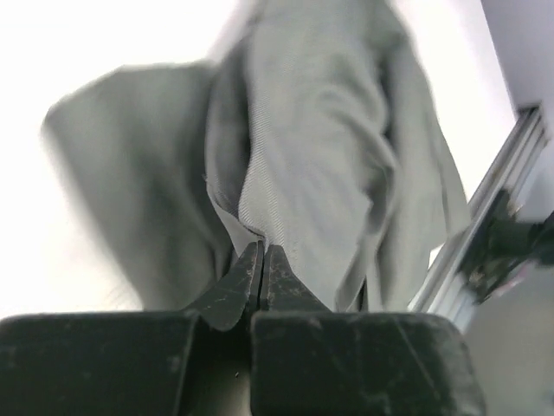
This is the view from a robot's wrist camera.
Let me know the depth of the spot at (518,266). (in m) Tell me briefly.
Roughly 0.509 m from the viewpoint.

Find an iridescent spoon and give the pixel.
No iridescent spoon in view, so I can't say.

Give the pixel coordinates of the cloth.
(320,156)

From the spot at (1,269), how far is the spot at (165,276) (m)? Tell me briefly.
About 0.097 m apart.

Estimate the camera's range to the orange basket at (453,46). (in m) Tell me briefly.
I'd need a view that shows the orange basket, and this one doesn't.

